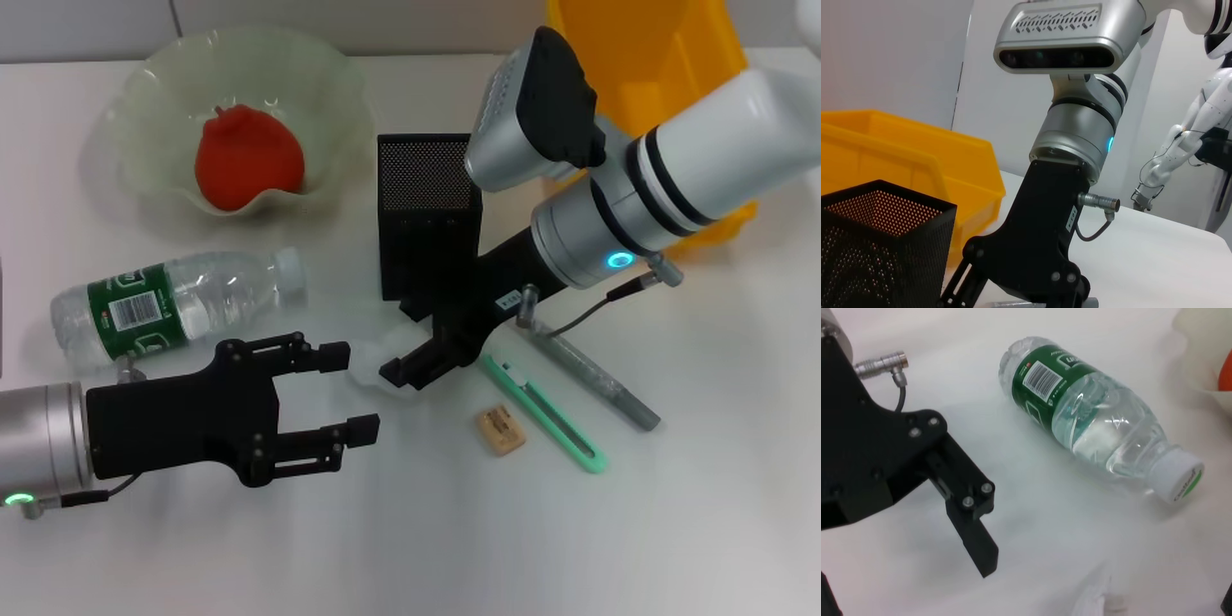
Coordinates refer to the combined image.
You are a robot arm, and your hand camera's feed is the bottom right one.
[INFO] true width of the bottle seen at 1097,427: 5.8 cm
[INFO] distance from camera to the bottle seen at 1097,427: 25.5 cm
